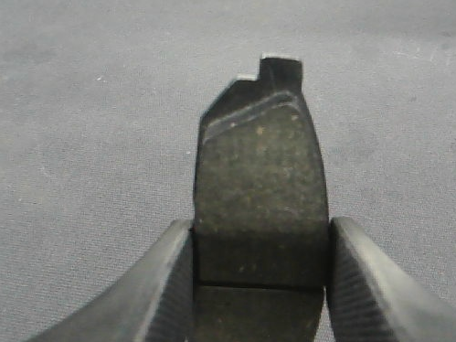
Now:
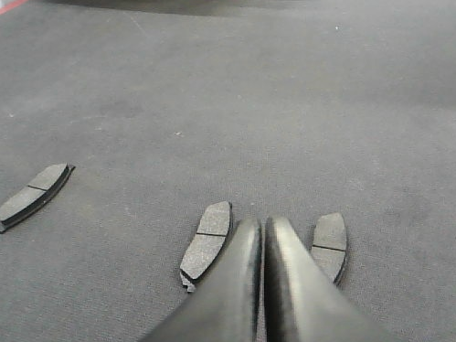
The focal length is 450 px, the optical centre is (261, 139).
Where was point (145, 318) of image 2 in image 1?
[72, 290]
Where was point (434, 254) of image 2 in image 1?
[382, 191]
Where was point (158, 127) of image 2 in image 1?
[75, 73]
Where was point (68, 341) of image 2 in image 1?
out of view
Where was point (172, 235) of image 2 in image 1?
[98, 194]
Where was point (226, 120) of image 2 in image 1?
[154, 60]
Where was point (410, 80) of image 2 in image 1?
[352, 8]
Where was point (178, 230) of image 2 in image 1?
[105, 188]
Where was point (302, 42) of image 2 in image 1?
out of view
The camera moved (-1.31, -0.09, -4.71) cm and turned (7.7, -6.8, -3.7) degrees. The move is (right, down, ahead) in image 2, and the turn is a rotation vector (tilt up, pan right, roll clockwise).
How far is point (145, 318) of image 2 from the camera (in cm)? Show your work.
In image 1: (72, 290)
Lens distortion: small
With the camera's turn undone = (72, 290) rotated by (-7.7, 6.8, 3.7) degrees = (113, 341)
Parallax in x = 113 − 145 = -32 px
Pixels from centre = 113 − 261 = -148 px
Depth = (focal length × move right − pixels from centre × move ahead) ÷ parallax = (450 × (-1.31) − (-148) × (-4.71)) ÷ (-32) = (-589.5 − 697.08) ÷ (-32) = -1286.58 ÷ (-32) = 40.2 cm
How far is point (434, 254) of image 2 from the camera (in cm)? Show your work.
In image 1: (382, 191)
Lens distortion: small
With the camera's turn undone = (382, 191) rotated by (-7.7, 6.8, 3.7) degrees = (440, 267)
Parallax in y = 267 − 254 = 13 px
Pixels from centre = 267 − 139 = 128 px
Depth = (focal length × move down − pixels from centre × move ahead) ÷ parallax = (450 × (-0.09) − 128 × (-4.71)) ÷ 13 = (-40.5 − (-602.88)) ÷ 13 = 562.38 ÷ 13 = 43.3 cm
